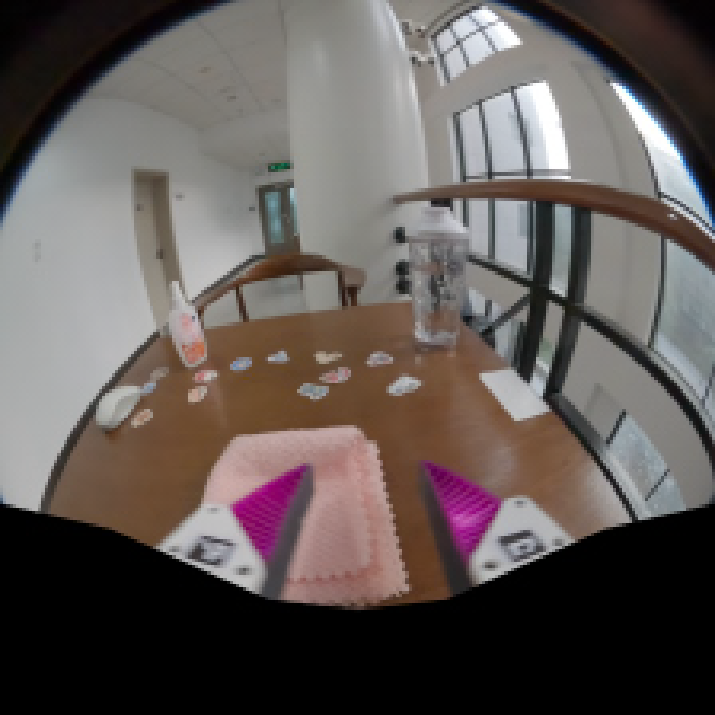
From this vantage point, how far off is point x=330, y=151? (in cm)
120.1 cm.
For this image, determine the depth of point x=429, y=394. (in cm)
32.5 cm.
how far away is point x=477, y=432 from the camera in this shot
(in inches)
10.3 in.
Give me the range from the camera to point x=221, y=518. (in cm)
8.5 cm.
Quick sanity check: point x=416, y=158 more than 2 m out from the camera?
No.
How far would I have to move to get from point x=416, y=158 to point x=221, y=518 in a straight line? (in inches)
67.0 in.
